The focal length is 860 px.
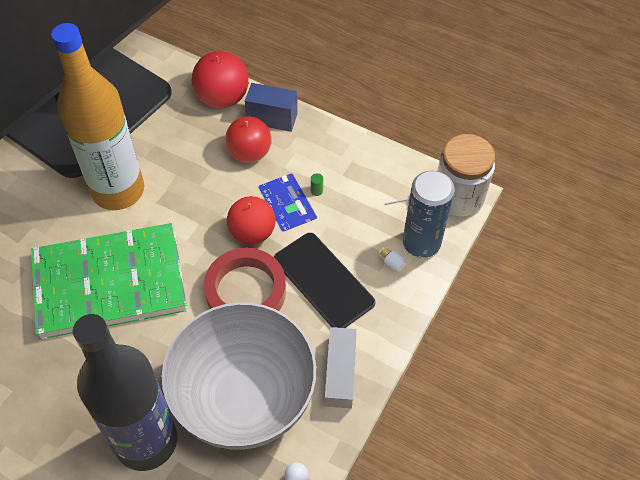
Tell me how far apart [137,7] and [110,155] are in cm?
27.9

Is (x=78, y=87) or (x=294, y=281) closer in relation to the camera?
(x=78, y=87)

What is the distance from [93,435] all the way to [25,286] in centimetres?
23.4

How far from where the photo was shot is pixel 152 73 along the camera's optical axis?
1316mm

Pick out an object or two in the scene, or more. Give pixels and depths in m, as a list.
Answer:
- plug (392, 259): 1.131 m

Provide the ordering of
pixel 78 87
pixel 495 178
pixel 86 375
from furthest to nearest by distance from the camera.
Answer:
pixel 495 178 → pixel 78 87 → pixel 86 375

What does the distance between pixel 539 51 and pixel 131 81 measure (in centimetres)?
140.6

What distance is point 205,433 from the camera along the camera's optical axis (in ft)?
3.264

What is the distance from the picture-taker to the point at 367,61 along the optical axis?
2334 millimetres

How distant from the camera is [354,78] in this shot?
7.549ft

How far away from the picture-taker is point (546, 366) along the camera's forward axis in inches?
73.36

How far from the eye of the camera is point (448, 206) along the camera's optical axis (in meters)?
1.063

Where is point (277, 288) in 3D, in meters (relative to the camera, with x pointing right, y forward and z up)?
(-0.055, 1.104, -0.063)

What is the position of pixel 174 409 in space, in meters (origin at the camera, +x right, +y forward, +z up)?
(-0.166, 0.977, -0.194)

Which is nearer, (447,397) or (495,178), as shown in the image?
(447,397)

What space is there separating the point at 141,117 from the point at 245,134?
0.183 meters

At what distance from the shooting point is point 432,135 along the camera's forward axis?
7.216 feet

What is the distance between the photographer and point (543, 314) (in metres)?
1.930
